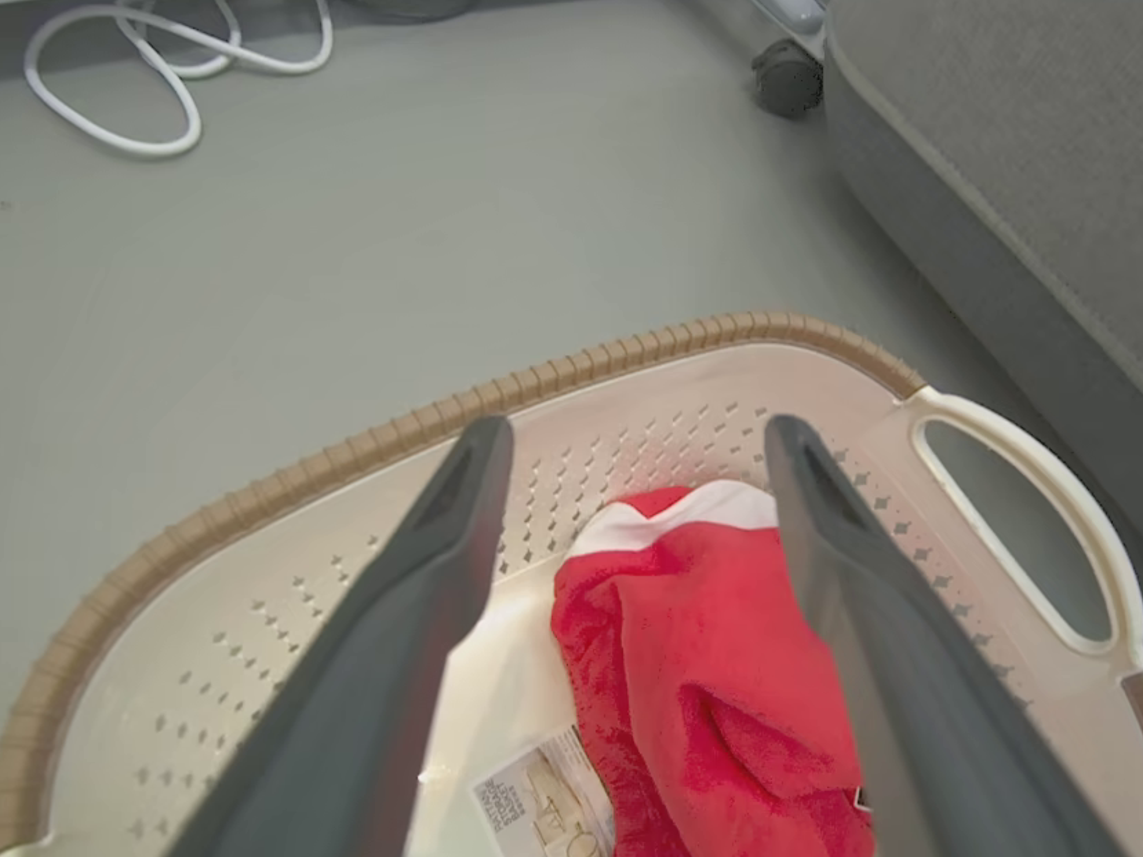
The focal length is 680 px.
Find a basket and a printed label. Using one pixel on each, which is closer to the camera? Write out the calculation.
Basket: pixel (235, 660), depth ≈ 21.0 cm
Printed label: pixel (545, 810), depth ≈ 27.5 cm
Depths: 21.0 < 27.5
Answer: basket
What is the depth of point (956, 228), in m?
0.411
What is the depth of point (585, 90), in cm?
55.0
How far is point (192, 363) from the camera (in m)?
0.353
